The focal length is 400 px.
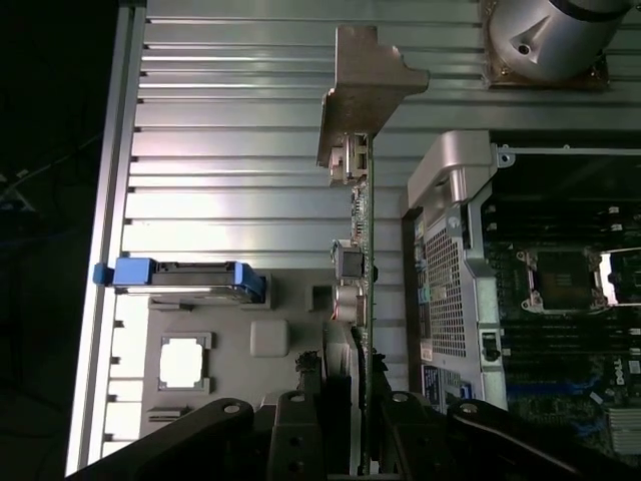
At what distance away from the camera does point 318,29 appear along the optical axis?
0.53 m

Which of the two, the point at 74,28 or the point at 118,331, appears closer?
the point at 118,331

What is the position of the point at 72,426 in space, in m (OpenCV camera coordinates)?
(-0.267, 0.195, 0.421)

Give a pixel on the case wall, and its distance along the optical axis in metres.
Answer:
(441,302), 0.363 metres

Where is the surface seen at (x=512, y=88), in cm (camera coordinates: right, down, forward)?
(25.6, -20.8, 51.8)

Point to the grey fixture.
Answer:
(291, 331)

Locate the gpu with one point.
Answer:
[366,291]

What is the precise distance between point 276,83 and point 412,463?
1.680 feet

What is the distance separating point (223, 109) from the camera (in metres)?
0.51

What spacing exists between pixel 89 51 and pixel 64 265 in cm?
83.0

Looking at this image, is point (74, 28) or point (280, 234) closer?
point (280, 234)

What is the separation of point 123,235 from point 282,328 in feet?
0.90

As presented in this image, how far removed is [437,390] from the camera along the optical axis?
41.9 cm

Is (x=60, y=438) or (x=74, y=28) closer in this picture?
(x=60, y=438)

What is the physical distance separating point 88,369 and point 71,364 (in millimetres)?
980

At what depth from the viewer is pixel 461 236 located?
0.31 metres

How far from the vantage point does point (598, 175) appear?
38.1 centimetres

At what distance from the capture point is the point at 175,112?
1.661ft

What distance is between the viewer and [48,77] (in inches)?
58.00

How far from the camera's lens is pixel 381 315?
451mm
